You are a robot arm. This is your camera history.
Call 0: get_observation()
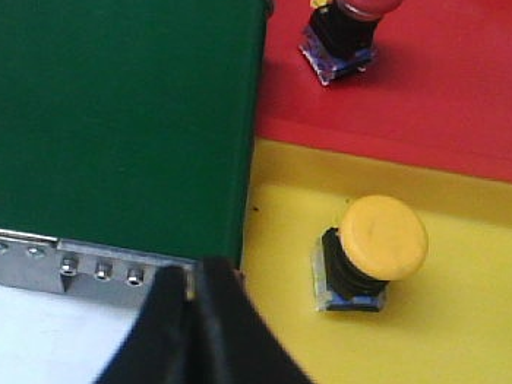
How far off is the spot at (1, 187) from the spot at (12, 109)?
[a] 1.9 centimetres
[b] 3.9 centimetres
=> [b] 3.9 centimetres
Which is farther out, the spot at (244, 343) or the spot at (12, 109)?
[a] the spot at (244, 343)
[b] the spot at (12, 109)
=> [b] the spot at (12, 109)
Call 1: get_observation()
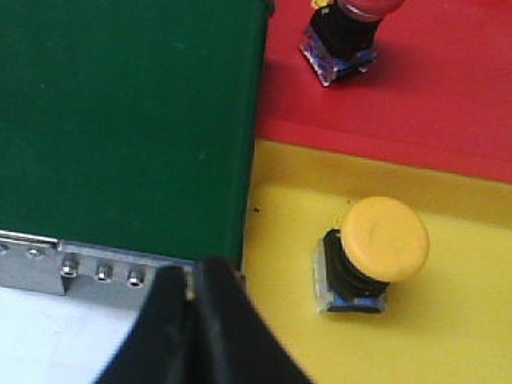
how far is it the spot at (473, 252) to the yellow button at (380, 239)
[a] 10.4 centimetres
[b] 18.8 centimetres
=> [a] 10.4 centimetres
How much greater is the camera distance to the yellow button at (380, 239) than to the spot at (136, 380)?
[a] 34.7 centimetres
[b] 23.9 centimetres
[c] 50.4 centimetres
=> [b] 23.9 centimetres
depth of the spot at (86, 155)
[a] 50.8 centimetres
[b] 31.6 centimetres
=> [b] 31.6 centimetres
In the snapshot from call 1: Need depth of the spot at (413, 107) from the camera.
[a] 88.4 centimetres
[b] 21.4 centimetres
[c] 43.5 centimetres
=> [c] 43.5 centimetres
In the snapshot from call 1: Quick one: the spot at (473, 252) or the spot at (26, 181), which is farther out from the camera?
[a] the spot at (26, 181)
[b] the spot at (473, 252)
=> [b] the spot at (473, 252)
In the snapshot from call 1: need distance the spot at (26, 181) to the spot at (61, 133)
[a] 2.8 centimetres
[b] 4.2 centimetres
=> [a] 2.8 centimetres
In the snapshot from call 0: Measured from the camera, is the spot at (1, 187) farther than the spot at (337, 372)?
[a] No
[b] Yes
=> [a] No
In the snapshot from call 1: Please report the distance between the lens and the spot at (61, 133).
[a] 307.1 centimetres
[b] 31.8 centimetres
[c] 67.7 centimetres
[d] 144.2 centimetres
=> [b] 31.8 centimetres
